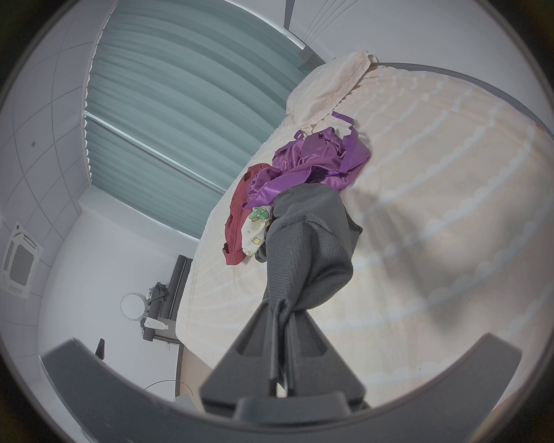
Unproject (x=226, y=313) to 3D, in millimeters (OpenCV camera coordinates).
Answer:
(-172, 315, 448)

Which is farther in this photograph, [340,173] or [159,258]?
[159,258]

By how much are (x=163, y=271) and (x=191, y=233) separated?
0.941m

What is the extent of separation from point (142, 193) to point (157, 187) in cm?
41.2

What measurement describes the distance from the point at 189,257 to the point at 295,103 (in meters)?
3.038

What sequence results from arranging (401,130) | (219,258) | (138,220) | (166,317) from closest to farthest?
(401,130)
(219,258)
(166,317)
(138,220)

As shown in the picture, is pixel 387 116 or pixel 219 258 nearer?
pixel 387 116

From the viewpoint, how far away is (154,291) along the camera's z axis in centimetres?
188.0

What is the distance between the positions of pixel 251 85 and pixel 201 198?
1.655m

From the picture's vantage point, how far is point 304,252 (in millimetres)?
92

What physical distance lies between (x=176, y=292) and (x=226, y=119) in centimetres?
270.1

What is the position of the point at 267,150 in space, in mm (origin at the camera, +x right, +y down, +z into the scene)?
(-58, -466, 919)

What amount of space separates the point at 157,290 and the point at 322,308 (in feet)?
9.276

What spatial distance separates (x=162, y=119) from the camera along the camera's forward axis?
1.180m

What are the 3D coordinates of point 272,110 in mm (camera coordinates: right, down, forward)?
(-35, -1067, 1228)

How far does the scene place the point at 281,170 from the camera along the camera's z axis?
1.296 ft

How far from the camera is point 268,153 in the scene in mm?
858

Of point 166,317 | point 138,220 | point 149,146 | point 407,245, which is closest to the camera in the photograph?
point 407,245

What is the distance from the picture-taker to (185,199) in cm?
210.9

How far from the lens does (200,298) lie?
2.445ft

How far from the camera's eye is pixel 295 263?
0.285 ft

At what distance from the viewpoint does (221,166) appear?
1705mm

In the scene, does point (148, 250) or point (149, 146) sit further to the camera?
point (148, 250)
